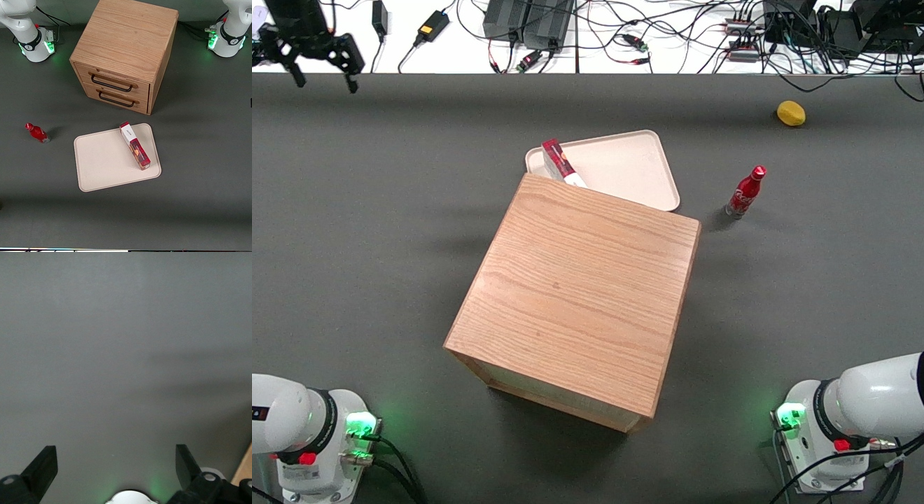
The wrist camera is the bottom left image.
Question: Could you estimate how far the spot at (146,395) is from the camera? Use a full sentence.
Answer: Relative to the camera, the spot at (146,395) sits at a depth of 0.563 meters.

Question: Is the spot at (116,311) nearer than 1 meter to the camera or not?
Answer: yes

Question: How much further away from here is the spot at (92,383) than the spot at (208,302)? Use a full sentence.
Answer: How much farther the spot at (92,383) is than the spot at (208,302) from the camera: 0.096 meters.

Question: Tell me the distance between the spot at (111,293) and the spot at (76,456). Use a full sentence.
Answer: The spot at (111,293) and the spot at (76,456) are 0.500 meters apart.

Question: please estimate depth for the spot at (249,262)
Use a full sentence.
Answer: Along the camera's viewing axis, the spot at (249,262) is 0.437 meters out.

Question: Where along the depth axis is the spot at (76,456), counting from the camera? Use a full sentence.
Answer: In this image, the depth of the spot at (76,456) is roughly 0.656 meters.

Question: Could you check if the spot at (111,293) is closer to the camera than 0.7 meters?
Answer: yes

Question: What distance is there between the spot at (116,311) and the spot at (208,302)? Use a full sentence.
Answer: Between the spot at (116,311) and the spot at (208,302), the distance is 0.217 meters.

